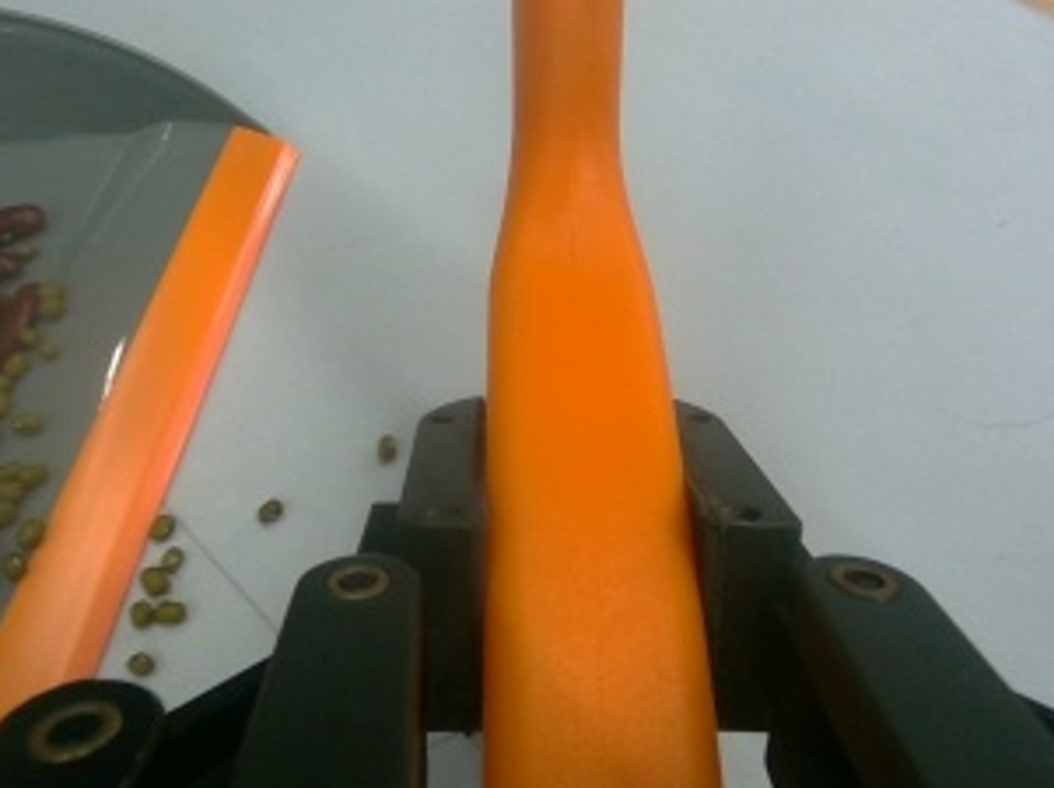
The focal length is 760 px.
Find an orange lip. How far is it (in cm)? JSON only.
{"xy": [131, 457], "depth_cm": 15.4}
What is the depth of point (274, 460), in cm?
15.7
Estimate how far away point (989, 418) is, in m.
0.17
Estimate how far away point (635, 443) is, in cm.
8.9
